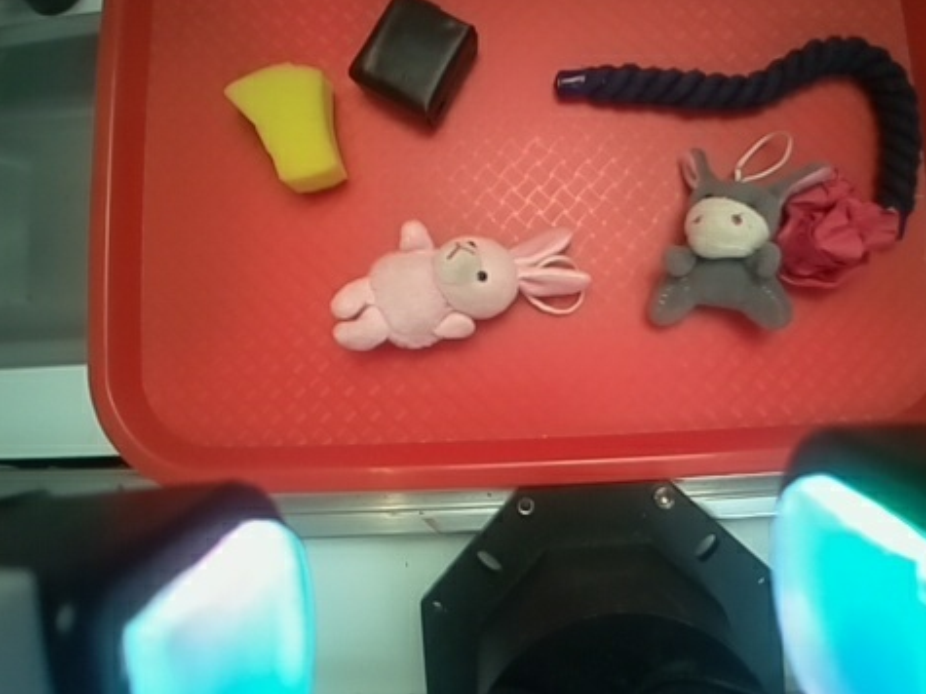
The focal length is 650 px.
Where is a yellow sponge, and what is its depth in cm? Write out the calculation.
Position in the image: (291, 127)
Edge pixels: (264, 68), (339, 184)
Size in the image = √((339 − 264)² + (184 − 68)²) = 138 px
Physical size ≈ 6.0 cm
Depth = focal length × physical size / size in the image = 650 × 6.0 / 138 = 28.3 cm
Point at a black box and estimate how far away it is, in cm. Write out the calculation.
Position in the image: (412, 55)
Edge pixels: (372, 29), (460, 83)
Size in the image = √((460 − 372)² + (83 − 29)²) = 103 px
Physical size ≈ 4.5 cm
Depth = focal length × physical size / size in the image = 650 × 4.5 / 103 = 28.4 cm
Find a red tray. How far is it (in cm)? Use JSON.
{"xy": [544, 441], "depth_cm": 28.6}
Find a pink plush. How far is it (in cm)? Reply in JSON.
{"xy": [435, 289], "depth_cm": 26.3}
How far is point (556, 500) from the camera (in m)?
0.269
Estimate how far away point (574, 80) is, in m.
0.294
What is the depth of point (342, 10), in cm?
30.5
